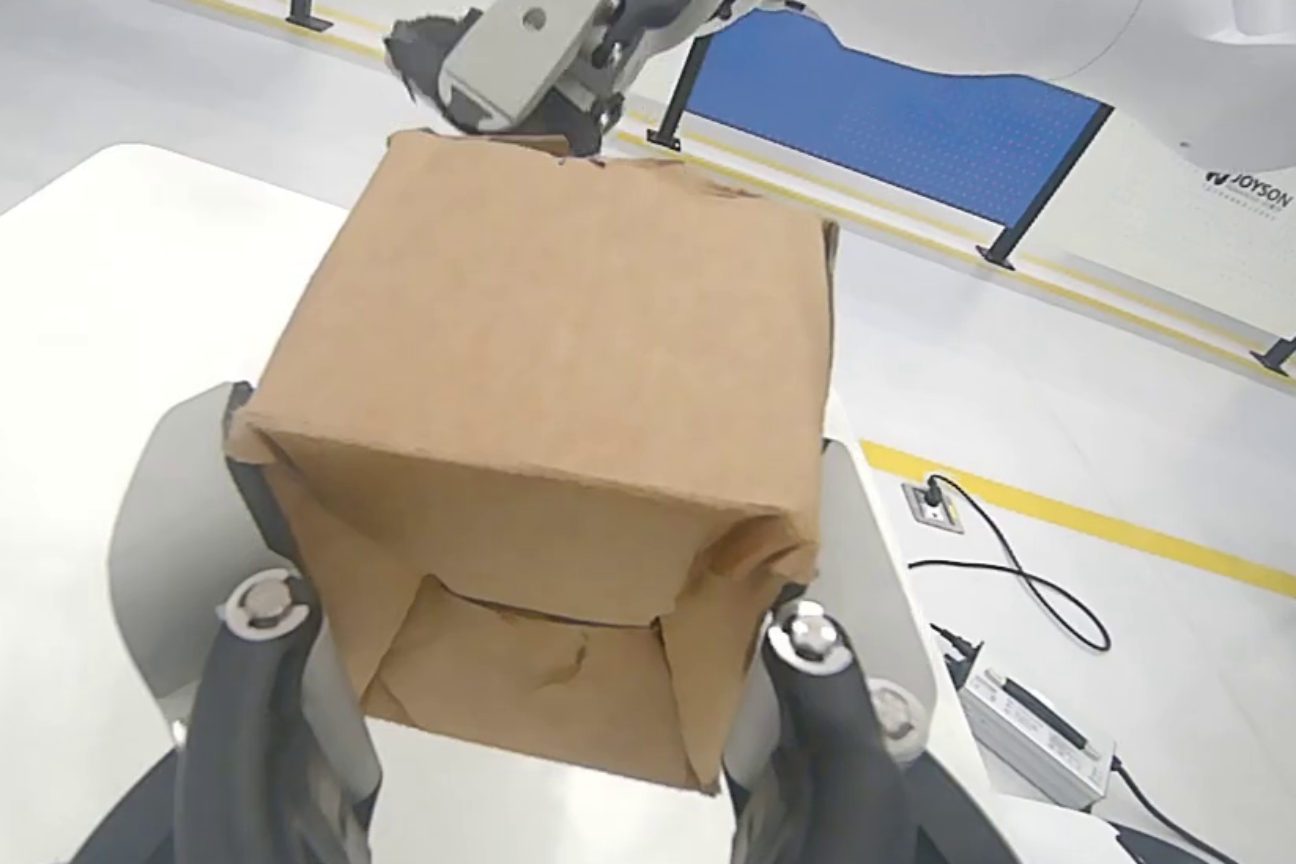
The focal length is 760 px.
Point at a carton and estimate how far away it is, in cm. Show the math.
Location: (559, 361)
Edges: (258, 383), (818, 507)
Apparent size = sqrt((818 - 258)^2 + (507 - 383)^2) = 574 px
Actual size ≈ 7.1 cm
Depth = focal length * actual size / apparent size = 760 * 7.1 / 574 = 9.4 cm
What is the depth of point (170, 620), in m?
0.090
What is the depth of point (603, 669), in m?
0.123
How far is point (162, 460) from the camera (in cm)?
9.9
